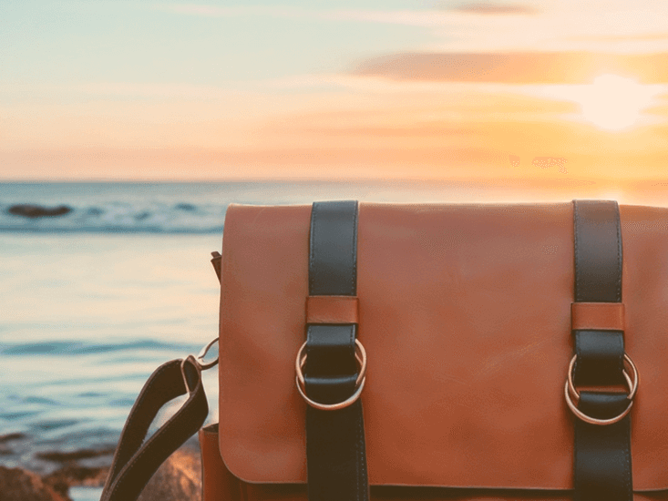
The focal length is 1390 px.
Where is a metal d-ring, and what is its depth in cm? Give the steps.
Location: (303, 379)
Endpoints: (294, 378), (365, 379)
Apparent size = sqrt((365 - 294)^2 + (379 - 378)^2) = 71 px
True size ≈ 5.3 cm
Depth = focal length * true size / apparent size = 1390 * 5.3 / 71 = 103.8 cm
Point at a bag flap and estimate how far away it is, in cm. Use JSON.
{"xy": [461, 343], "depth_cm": 103.9}
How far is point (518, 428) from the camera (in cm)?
103.1
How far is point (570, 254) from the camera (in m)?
1.053
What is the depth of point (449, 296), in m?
1.046
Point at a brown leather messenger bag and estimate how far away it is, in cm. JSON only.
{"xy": [486, 429], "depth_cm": 103.1}
